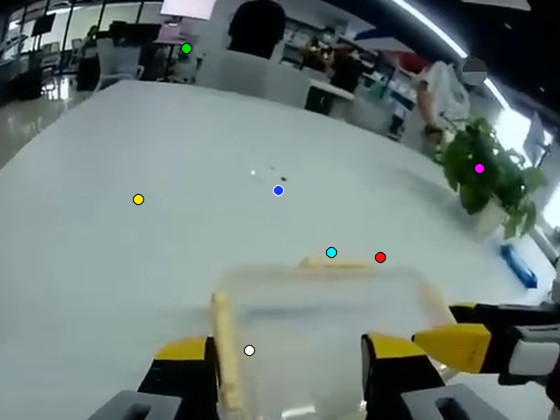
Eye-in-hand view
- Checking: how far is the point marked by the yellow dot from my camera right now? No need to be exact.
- The camera is 25 cm from the point marked by the yellow dot.
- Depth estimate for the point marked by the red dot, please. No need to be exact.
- About 31 cm.
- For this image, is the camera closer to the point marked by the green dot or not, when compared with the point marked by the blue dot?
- No.
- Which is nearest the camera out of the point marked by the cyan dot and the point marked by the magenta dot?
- The point marked by the cyan dot is in front.
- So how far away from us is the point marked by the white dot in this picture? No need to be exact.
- Close to 16 cm.
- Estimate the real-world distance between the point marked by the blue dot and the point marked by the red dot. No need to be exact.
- About 17 cm apart.
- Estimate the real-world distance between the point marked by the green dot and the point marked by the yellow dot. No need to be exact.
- They're about 402 cm apart.
